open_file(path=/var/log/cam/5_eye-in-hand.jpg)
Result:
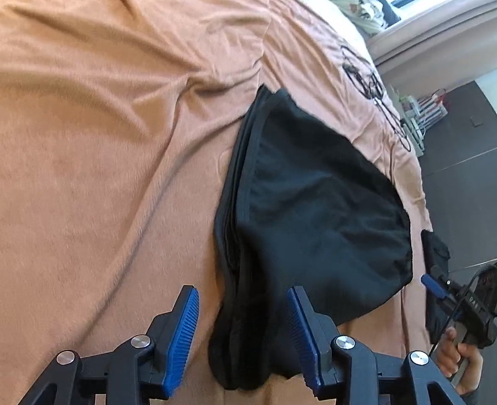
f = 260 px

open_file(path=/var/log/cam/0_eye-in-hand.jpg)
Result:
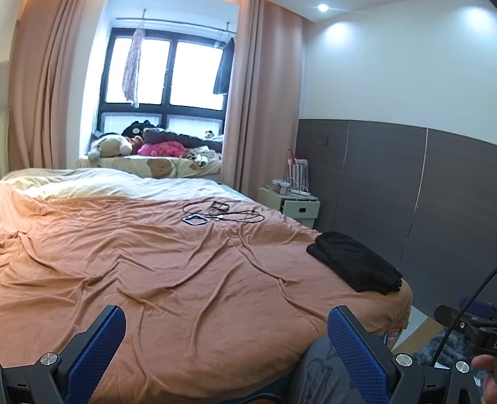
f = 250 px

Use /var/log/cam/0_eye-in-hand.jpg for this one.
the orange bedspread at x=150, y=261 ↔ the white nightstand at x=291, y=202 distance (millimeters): 1392
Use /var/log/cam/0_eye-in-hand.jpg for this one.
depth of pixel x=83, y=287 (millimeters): 427
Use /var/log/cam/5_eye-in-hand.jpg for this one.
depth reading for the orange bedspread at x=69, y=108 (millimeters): 134
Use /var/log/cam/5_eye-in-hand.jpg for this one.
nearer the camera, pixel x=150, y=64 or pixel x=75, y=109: pixel x=75, y=109
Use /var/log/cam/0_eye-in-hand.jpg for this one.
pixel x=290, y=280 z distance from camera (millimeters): 621
